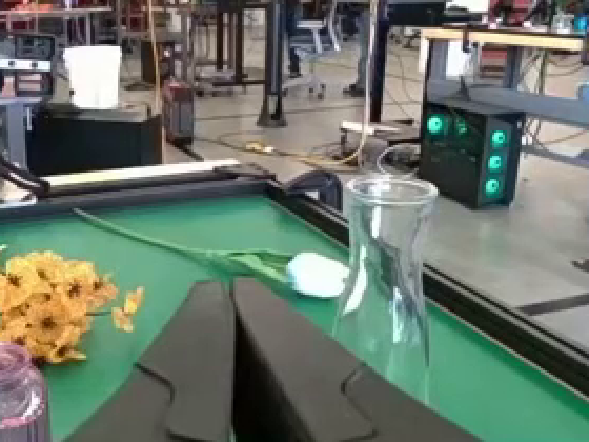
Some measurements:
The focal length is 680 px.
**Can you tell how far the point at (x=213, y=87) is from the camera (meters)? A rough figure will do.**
5.87

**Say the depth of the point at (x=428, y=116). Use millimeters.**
4040

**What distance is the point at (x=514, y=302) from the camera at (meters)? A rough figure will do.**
2.70

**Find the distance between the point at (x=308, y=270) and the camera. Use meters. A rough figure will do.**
0.57

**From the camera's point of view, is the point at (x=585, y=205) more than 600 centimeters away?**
no

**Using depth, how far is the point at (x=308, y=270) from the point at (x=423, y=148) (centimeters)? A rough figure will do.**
360

